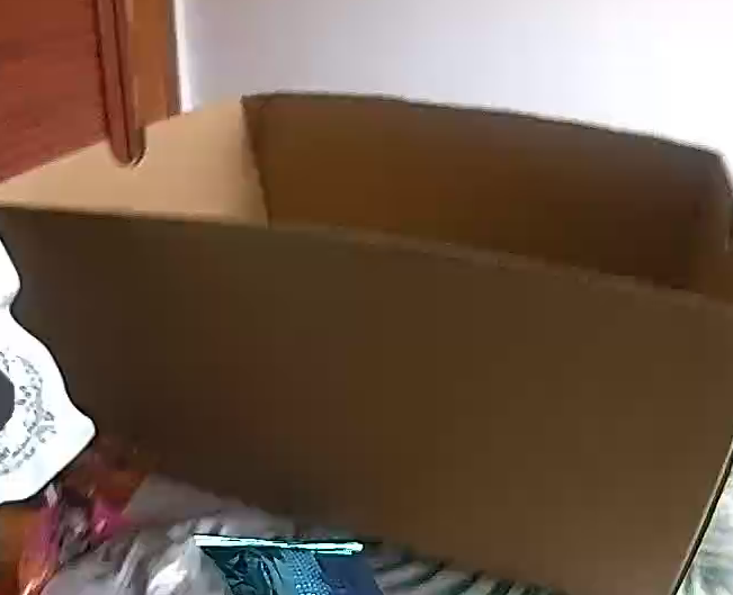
(1) Say the depth of point (411,549).
Solution: around 241 mm
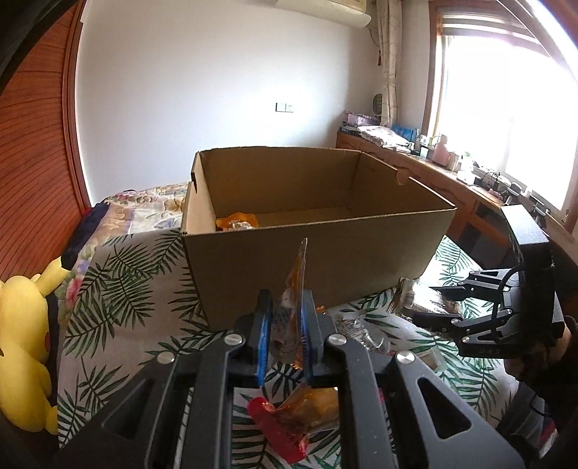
(2) Say the depth of point (431,84).
Solution: around 1220 mm
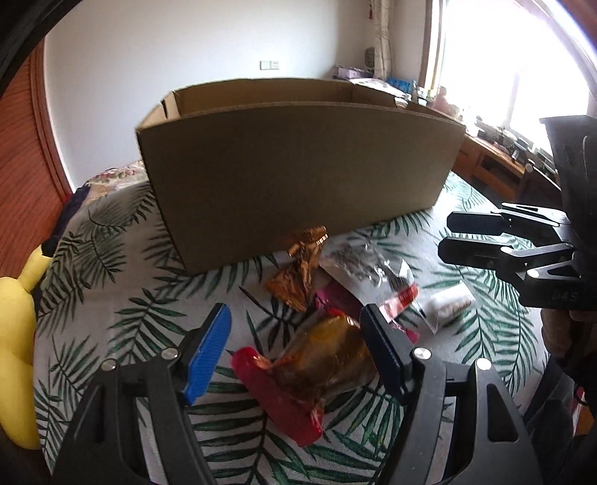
(3) Say the depth of point (293,247).
Solution: around 174 mm
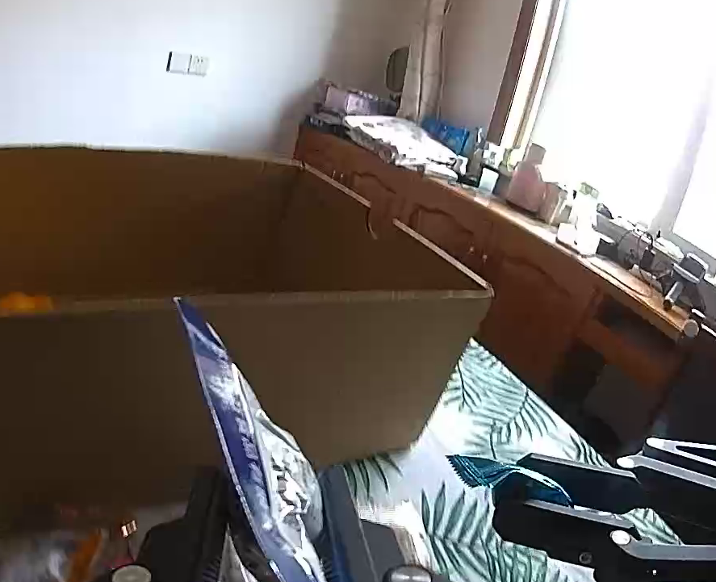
(4) Say the depth of point (127,190).
Solution: around 350 mm
